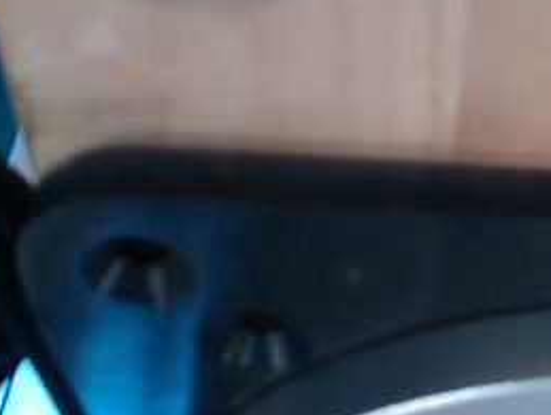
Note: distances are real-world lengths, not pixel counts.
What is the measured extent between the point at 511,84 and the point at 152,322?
52 millimetres

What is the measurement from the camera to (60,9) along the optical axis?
0.122 metres

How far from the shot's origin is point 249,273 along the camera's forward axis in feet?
0.468

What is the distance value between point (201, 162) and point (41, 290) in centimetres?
2.6

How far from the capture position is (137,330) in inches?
6.05

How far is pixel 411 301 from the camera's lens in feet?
0.468

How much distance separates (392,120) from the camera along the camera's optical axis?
5.11 inches

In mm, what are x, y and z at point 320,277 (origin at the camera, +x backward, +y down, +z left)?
(-142, 8, -5)

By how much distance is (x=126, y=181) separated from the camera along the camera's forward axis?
0.137 meters

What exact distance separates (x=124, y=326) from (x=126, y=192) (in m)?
0.023

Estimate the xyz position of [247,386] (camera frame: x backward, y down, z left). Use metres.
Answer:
(-0.153, 0.021, 0.003)

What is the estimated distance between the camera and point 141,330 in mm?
154

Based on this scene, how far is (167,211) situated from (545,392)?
0.142 ft

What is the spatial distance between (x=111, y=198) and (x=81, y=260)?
11 mm

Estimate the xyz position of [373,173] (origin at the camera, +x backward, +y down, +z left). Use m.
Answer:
(-0.136, -0.004, -0.010)

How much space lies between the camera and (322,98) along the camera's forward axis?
0.128 meters

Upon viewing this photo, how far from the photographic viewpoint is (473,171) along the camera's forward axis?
135 mm

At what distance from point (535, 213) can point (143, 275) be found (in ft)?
0.143
